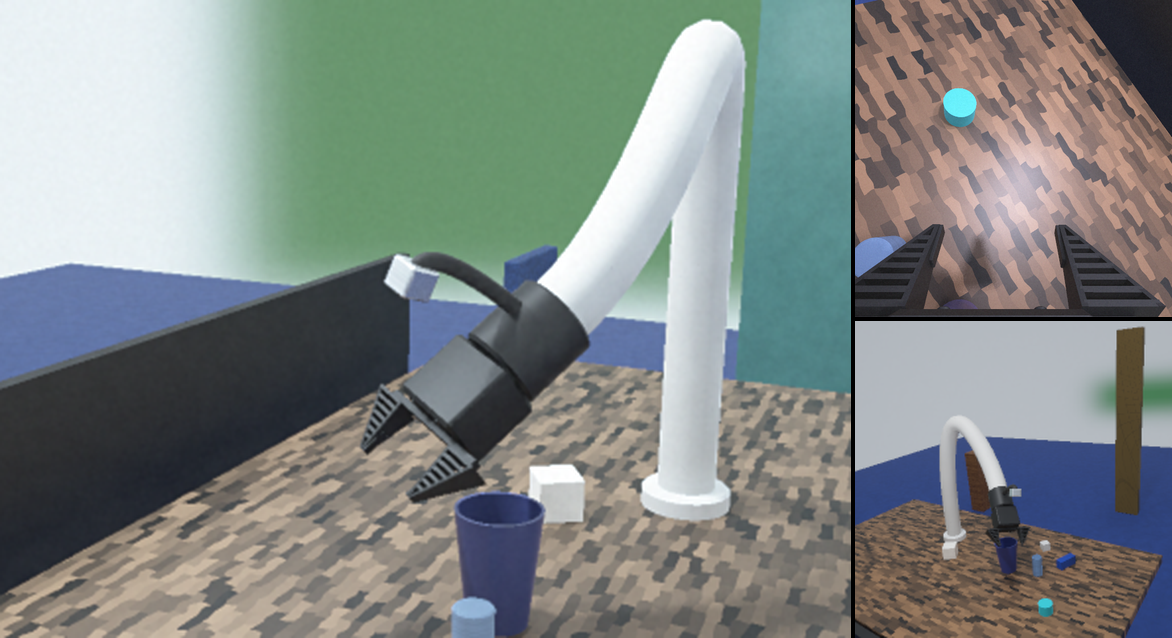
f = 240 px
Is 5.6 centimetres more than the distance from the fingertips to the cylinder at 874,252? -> No
